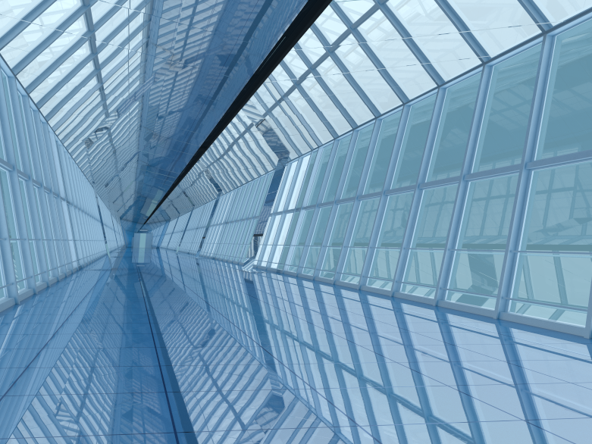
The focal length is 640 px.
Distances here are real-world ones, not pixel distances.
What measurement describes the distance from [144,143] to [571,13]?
45.6ft

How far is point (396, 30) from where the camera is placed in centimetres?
860

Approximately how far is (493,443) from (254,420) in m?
1.28

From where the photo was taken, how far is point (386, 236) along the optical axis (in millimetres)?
33843

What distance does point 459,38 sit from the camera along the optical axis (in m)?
9.77

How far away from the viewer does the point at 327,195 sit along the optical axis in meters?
37.9

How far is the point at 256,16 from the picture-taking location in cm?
754

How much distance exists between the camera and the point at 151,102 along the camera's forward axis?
13804mm

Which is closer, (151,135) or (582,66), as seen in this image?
(151,135)

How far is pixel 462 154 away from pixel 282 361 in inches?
1313

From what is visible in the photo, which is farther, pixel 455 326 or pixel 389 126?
pixel 389 126

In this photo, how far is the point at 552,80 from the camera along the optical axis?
4256 centimetres

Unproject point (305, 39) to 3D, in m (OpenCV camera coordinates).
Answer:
(0.13, -2.37, 8.26)

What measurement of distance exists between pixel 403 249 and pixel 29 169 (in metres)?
8.23

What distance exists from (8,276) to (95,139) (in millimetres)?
11754

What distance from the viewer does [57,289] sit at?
13.6 m

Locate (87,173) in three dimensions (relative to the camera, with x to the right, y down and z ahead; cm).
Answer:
(-725, -164, 2256)

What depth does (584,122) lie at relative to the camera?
42735mm

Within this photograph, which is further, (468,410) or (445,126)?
(445,126)

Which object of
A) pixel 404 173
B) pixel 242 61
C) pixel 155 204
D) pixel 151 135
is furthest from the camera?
pixel 155 204

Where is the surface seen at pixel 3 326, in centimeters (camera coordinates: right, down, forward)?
(-328, 113, 770)

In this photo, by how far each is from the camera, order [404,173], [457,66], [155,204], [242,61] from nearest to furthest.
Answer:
[242,61], [457,66], [404,173], [155,204]

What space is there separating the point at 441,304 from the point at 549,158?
132 inches
